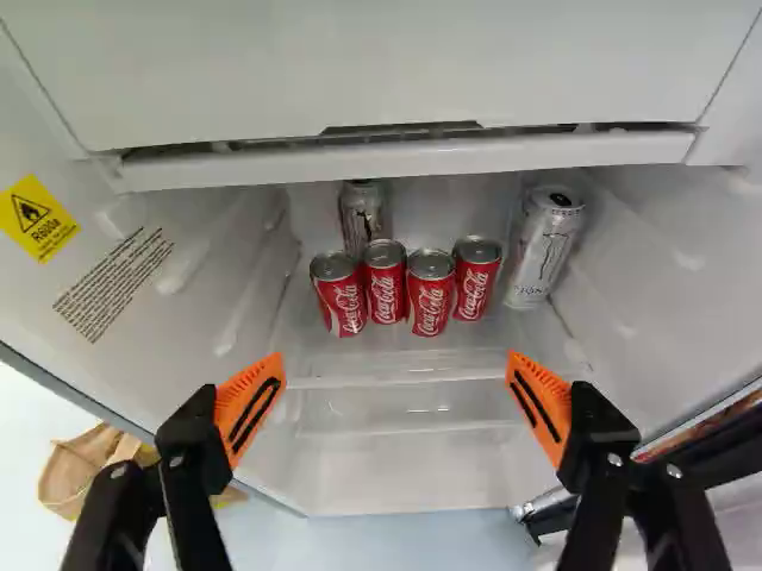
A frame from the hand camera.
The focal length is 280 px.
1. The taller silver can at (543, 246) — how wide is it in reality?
5.4 cm.
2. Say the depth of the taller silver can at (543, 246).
31.0 cm.
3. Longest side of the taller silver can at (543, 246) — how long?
14.7 cm.
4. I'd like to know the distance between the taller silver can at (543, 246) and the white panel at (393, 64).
25.3 cm.
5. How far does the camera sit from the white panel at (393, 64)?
12.4 cm.
